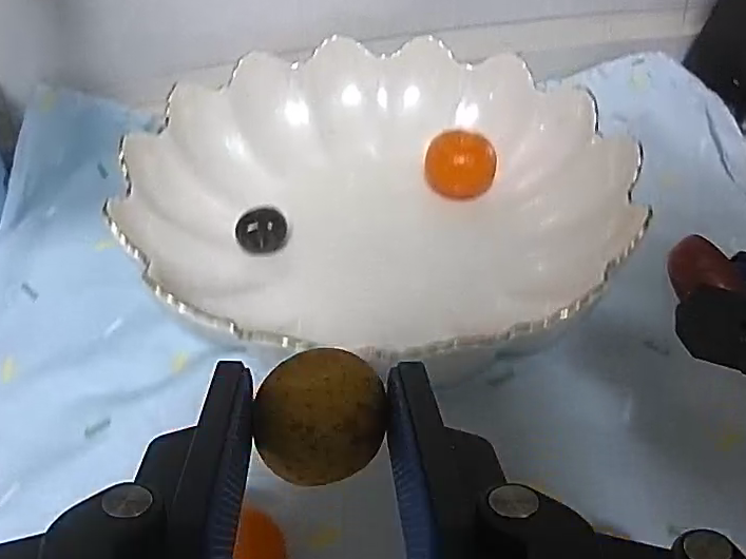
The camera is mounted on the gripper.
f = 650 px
> Tell me how wide the small orange fruit located at (458, 157) is. Report lengths in metres.
0.044
> What is the depth value of the scalloped white bowl located at (387, 271)? Report lengths in metres.
0.351
> Depth reading at the blue cloth located at (76, 366)? Report lengths in metres.
0.311
